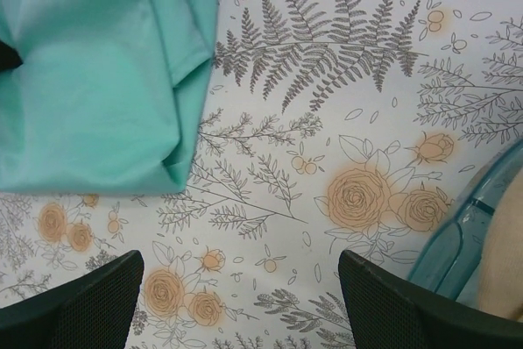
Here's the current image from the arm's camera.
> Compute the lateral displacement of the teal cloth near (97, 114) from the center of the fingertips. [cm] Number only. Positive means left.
12.3
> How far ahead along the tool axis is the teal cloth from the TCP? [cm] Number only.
17.0
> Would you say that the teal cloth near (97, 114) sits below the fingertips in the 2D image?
no
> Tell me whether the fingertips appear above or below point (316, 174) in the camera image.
below
